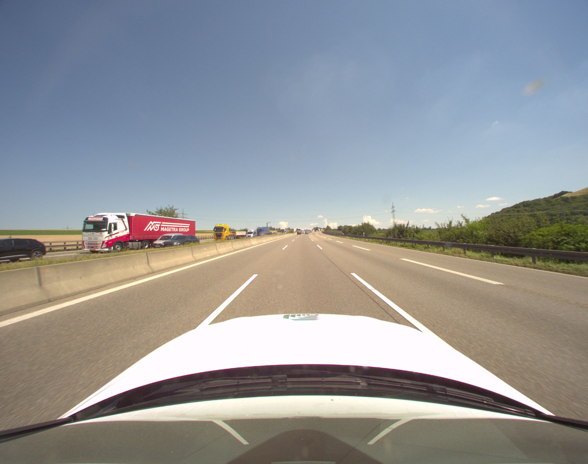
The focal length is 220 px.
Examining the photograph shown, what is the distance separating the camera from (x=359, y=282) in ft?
21.9

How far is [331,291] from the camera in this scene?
5.74 metres

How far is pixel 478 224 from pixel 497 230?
49.4 inches

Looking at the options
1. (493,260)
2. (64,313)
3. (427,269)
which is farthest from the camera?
(493,260)

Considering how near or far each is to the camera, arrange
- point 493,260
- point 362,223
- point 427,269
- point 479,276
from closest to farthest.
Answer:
point 479,276 < point 427,269 < point 493,260 < point 362,223

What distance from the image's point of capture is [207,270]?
361 inches

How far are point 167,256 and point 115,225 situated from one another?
16352 millimetres

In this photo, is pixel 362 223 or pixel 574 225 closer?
pixel 574 225

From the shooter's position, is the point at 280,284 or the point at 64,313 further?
the point at 280,284

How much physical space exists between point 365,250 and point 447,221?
10.1m

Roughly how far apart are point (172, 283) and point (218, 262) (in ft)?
15.9

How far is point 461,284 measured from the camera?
6.23m

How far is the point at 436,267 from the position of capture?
9.15m

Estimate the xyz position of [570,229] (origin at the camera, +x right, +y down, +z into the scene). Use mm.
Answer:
(13803, -59, 11144)

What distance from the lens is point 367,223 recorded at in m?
50.9

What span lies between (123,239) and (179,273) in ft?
62.3

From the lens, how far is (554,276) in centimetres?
719

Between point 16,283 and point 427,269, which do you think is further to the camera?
point 427,269

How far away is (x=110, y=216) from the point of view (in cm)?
2102

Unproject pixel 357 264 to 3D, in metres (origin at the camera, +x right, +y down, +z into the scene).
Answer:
(2.75, 1.58, 10.23)

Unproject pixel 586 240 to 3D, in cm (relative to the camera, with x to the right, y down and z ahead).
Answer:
(1313, 46, 1001)

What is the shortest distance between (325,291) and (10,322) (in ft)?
20.0

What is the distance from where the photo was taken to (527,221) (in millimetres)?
14067
